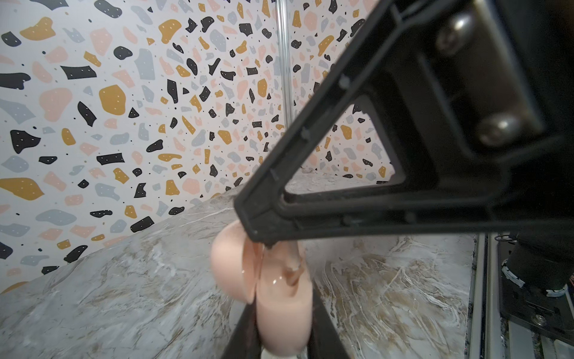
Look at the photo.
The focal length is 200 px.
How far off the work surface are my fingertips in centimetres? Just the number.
22.7
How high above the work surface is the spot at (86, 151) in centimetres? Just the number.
22.5
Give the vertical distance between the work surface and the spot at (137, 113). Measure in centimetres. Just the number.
28.9
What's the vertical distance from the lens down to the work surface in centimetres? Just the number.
31.2
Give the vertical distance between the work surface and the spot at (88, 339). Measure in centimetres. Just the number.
0.0
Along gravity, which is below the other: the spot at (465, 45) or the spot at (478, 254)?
spot at (478, 254)
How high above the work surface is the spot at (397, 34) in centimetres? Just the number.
32.0
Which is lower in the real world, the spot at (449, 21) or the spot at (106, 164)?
spot at (106, 164)
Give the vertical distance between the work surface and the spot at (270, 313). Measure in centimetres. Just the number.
25.0
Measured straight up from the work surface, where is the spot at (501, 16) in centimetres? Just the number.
32.1
